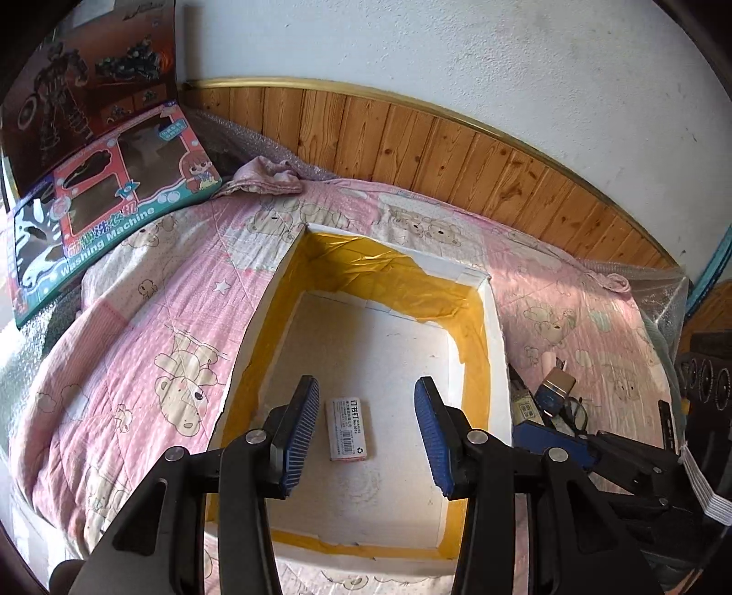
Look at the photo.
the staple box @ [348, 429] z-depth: 11 in
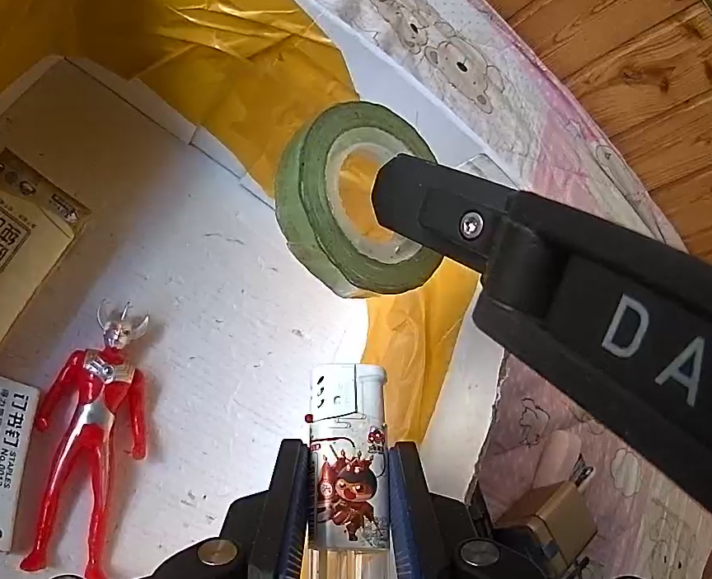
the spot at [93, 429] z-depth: 7 in
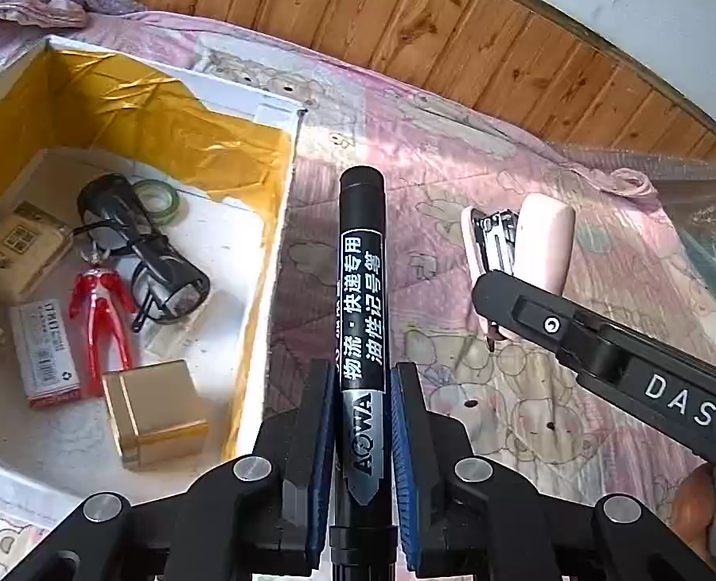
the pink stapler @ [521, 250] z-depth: 7 in
